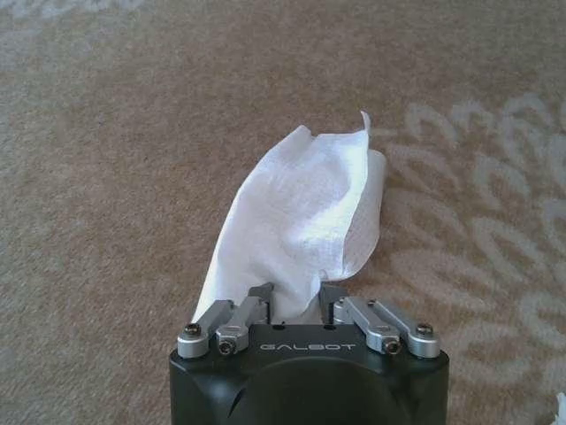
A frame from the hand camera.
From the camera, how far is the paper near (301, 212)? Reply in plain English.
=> The distance from the camera to the paper near (301, 212) is 237 mm.
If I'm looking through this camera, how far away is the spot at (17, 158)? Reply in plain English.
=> The scene depth at the spot at (17, 158) is 298 mm.
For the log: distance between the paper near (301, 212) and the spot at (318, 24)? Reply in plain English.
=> A string stretched from the paper near (301, 212) to the spot at (318, 24) would measure 251 mm.
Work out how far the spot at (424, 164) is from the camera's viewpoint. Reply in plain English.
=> The camera is separated from the spot at (424, 164) by 275 mm.
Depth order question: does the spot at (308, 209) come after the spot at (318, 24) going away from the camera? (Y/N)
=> N
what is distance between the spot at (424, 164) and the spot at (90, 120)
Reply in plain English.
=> The distance separating the spot at (424, 164) and the spot at (90, 120) is roughly 298 mm.
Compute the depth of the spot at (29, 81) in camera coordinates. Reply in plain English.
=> Looking through the camera, the spot at (29, 81) is about 351 mm away.
